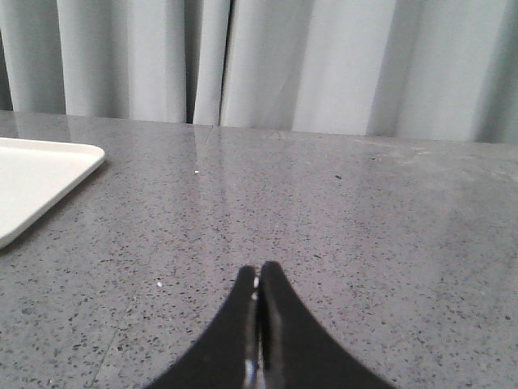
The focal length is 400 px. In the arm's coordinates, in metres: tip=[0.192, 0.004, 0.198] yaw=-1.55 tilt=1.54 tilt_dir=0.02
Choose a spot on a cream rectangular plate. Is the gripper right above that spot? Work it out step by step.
Cream rectangular plate: pixel (40, 170)
Spot straight below the gripper: below the image
Error right in the image: about -0.226 m
Error up in the image: about 0.289 m
Image right, in the arm's axes = (cos(yaw), sin(yaw)) = (cos(-1.55), sin(-1.55)) = (0.021, -1.000)
Image up, in the arm's axes = (-sin(yaw), cos(yaw)) = (1.000, 0.021)
Move = error right * image right + error up * image up = -0.226 * (0.021, -1.000) + 0.289 * (1.000, 0.021) = (0.284, 0.232) m
Goal = tip + move = (0.192, 0.004) + (0.284, 0.232) = (0.476, 0.236) m
Length of the move = sqrt(0.284^2 + 0.232^2) = 0.367 m
Lined up (within 0.02 m)? 0.367 >= 0.02, so no
